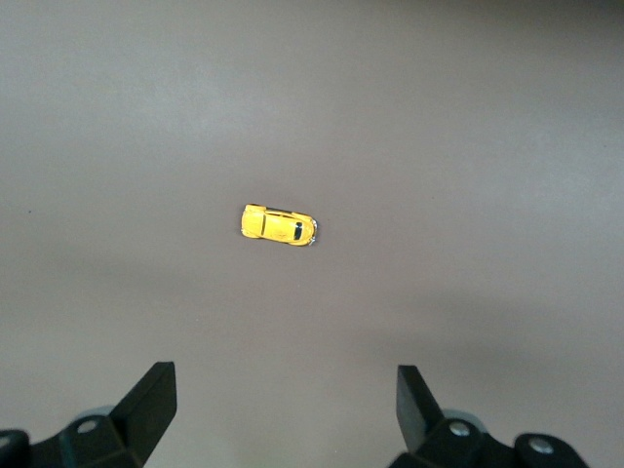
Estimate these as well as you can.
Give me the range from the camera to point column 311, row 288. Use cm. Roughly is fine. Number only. 58
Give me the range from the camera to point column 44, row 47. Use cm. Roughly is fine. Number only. 56
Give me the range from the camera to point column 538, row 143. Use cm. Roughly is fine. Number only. 53
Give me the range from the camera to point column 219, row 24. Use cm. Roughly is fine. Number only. 53
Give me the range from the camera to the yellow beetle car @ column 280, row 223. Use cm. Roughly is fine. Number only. 53
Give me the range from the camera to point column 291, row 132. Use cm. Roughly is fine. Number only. 55
